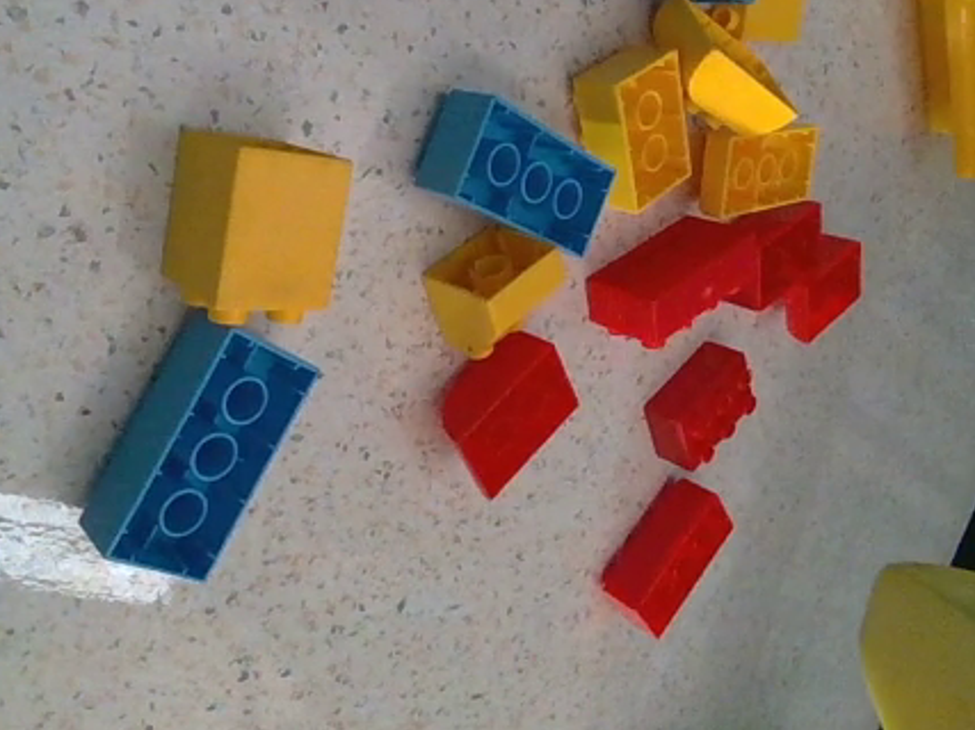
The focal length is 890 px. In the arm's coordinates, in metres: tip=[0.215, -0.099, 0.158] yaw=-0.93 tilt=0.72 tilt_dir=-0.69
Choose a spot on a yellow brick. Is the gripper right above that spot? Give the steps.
Yellow brick: at (259, 222)
Going straight down, the gripper lands at: (3, 271)
Error right in the image ~ 0.049 m
Error up in the image ~ 0.009 m
Image right, in the arm's axes = (cos(yaw), sin(yaw)) = (cos(-0.93), sin(-0.93)) = (0.598, -0.802)
Image up, in the arm's axes = (-sin(yaw), cos(yaw)) = (0.802, 0.598)
Move = error right * image right + error up * image up = 0.049 * (0.598, -0.802) + 0.009 * (0.802, 0.598) = (0.037, -0.034) m
Goal = tip + move = (0.215, -0.099) + (0.037, -0.034) = (0.252, -0.133) m
Distance to move = sqrt(0.037**2 + (-0.034)**2) = 0.050 m
Lined up (within 0.02 m)? 0.050 >= 0.02, so no
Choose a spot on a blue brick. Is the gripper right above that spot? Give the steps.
Blue brick: at (204, 445)
Going straight down, the gripper lands at: (3, 271)
Error right in the image ~ 0.039 m
Error up in the image ~ -0.051 m
Image right, in the arm's axes = (cos(yaw), sin(yaw)) = (cos(-0.93), sin(-0.93)) = (0.598, -0.802)
Image up, in the arm's axes = (-sin(yaw), cos(yaw)) = (0.802, 0.598)
Move = error right * image right + error up * image up = 0.039 * (0.598, -0.802) + (-0.051) * (0.802, 0.598) = (-0.018, -0.062) m
Goal = tip + move = (0.215, -0.099) + (-0.018, -0.062) = (0.197, -0.161) m
Distance to move = sqrt((-0.018)**2 + (-0.062)**2) = 0.065 m
Lined up (within 0.02 m)? 0.065 >= 0.02, so no
